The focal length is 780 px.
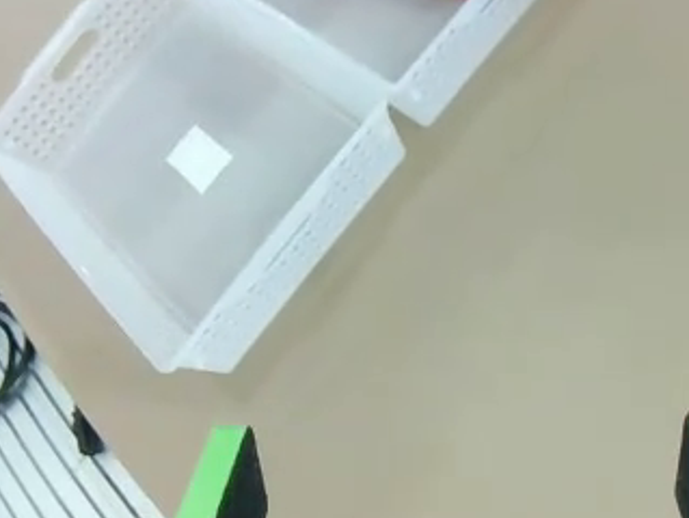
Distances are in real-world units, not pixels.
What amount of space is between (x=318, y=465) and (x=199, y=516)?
379 mm

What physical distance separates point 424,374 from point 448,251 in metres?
0.080

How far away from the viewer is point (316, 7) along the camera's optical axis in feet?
1.948

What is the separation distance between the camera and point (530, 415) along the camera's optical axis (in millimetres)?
443

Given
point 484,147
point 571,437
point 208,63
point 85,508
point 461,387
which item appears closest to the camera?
point 571,437

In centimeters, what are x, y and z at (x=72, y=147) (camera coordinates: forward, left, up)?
(64.4, 23.5, 9.2)

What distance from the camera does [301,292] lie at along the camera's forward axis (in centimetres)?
52.4

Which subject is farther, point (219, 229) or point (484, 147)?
point (219, 229)

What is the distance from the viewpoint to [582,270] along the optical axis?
0.457m

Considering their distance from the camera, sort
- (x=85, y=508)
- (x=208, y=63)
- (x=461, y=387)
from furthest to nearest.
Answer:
(x=85, y=508)
(x=208, y=63)
(x=461, y=387)

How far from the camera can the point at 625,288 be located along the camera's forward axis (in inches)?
17.47

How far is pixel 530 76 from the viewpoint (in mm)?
509

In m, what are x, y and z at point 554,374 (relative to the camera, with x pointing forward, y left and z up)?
(0.445, -0.121, -0.068)

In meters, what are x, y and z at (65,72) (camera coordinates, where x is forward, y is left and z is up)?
(0.618, 0.236, 0.151)

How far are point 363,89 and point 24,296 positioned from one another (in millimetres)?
342

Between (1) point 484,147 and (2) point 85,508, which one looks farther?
(2) point 85,508

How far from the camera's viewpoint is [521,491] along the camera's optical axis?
0.433m

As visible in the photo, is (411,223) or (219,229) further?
(219,229)

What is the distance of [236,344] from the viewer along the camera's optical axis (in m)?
0.506

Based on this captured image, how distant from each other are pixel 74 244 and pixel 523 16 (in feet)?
1.168

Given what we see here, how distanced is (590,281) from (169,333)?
0.274m

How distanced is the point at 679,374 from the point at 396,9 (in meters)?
0.330

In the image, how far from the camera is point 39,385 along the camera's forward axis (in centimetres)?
76.5
